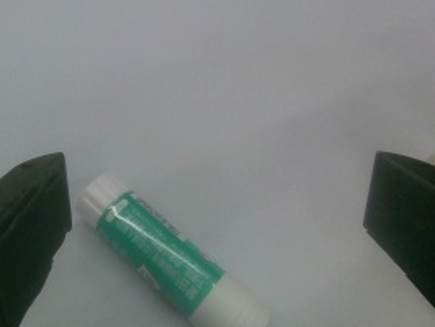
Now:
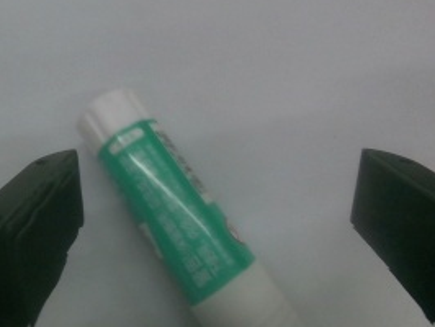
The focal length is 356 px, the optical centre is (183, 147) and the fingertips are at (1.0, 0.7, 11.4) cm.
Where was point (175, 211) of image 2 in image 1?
[162, 251]
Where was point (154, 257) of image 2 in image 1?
[152, 289]
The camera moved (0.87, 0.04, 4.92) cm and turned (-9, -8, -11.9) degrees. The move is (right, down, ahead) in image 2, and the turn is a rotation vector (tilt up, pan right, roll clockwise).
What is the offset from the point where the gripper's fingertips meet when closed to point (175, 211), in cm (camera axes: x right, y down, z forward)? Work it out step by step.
Match in image 1: (162, 251)
Lens distortion: small
Without the rotation = (162, 251) rotated by (9, 8, 11.9) degrees = (197, 191)
Parallax in x = 197 - 175 = 22 px
Pixels from centre = 197 - 183 = 14 px
Depth = (focal length · move right - pixels from centre · move ahead) / parallax = (356 · 0.87 - 14 · 4.92) / 22 = (309.72 - 68.88) / 22 = 240.84 / 22 = 10.9 cm
Right of the camera = (x - centre x) · depth / focal length = (175 - 183) · 10.9 / 356 = -0.2 cm
Down from the camera = (y - centre y) · depth / focal length = (211 - 147) · 10.9 / 356 = 2.0 cm
From the fingertips = (right, down, depth) - fingertips = (-0.2, 2.0, 10.9) - (1.0, 0.7, 11.4) = (-1.2, 1.3, -0.5) cm
Between the fingers? maybe
